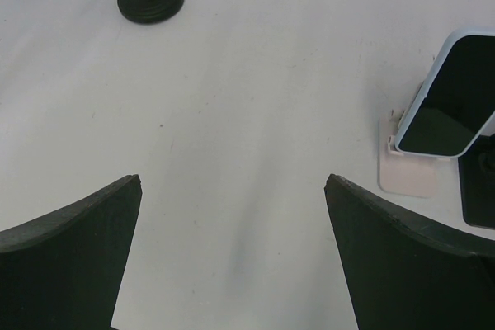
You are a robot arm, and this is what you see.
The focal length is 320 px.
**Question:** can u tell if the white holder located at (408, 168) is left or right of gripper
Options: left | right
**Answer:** right

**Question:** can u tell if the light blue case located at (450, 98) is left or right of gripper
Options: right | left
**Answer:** right

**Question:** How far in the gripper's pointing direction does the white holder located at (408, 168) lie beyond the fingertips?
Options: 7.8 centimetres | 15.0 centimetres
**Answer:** 15.0 centimetres

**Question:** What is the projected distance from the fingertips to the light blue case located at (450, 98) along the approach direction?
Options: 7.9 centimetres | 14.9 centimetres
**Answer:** 14.9 centimetres

